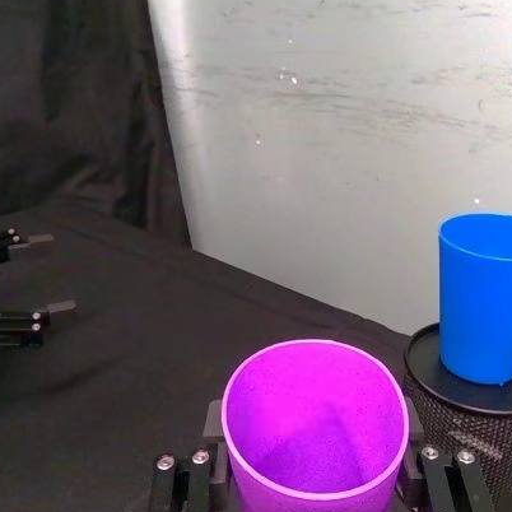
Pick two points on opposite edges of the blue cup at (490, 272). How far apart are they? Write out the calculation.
Real size ≈ 9.7 cm
Endpoints: (457, 375), (510, 215)
Size in pixels = sqrt((510 - 457)^2 + (375 - 215)^2) = 169 px
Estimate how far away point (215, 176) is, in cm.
104.6
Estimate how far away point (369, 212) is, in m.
0.827
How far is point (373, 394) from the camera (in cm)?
15.1
